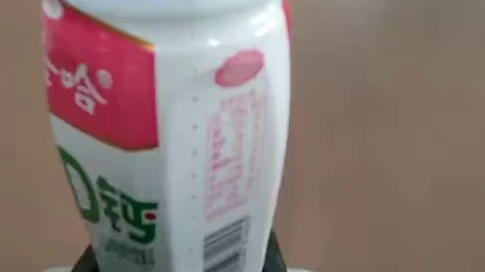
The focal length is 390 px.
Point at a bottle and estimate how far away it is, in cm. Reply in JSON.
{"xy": [165, 38], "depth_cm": 6.2}
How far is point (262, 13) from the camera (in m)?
0.068
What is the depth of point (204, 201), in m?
0.082
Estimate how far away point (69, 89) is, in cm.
7.2
